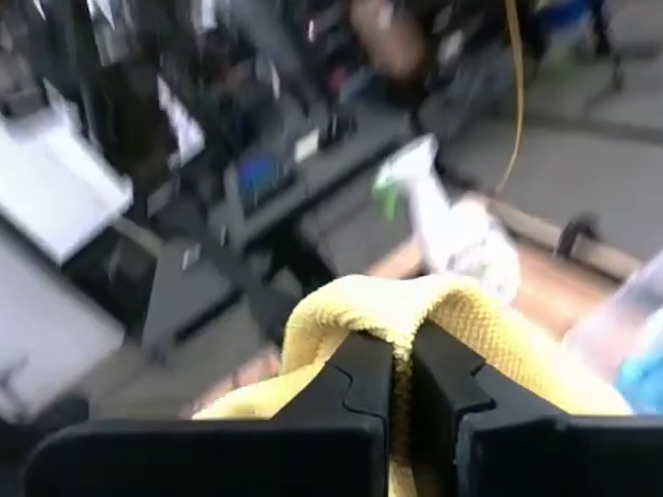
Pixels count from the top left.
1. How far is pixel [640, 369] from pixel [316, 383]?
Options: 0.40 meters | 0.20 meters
0.40 meters
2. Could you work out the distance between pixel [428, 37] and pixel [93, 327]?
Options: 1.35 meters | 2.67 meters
2.67 meters
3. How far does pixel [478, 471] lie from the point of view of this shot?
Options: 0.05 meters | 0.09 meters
0.05 meters
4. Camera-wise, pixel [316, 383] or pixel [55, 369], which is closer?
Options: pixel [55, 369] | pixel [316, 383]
pixel [316, 383]
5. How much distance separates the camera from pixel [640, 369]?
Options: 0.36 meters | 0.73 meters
0.36 meters
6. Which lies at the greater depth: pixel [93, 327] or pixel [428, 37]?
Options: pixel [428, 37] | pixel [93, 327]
pixel [93, 327]
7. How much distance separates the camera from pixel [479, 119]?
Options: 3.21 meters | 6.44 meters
3.21 meters
